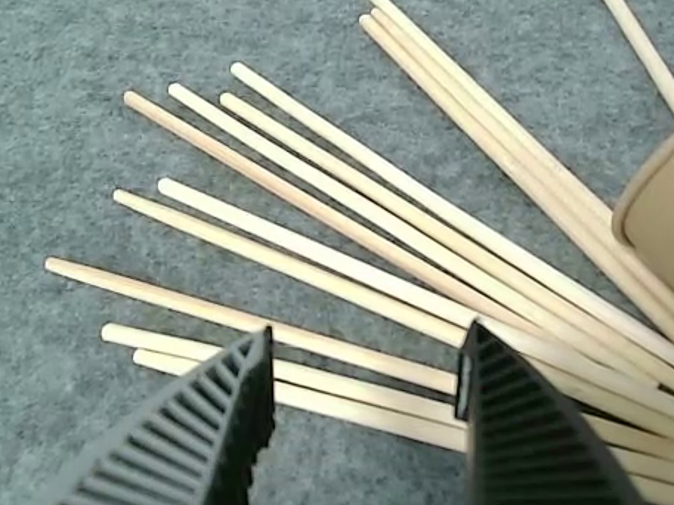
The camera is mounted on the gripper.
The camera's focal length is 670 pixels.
Q: depth from camera for the chopsticks seen at x=343, y=223
Round it.
A: 21 centimetres
Q: Work out how far pixel x=507, y=464 is from the camera's viewpoint. Round it.
A: 9 centimetres
Q: Between pixel x=513, y=393 and the chopsticks seen at x=343, y=223, what's the distance? Round it.
A: 11 centimetres
Q: Measure how far pixel x=507, y=464 and pixel x=333, y=183 are from each other. Round it.
A: 14 centimetres
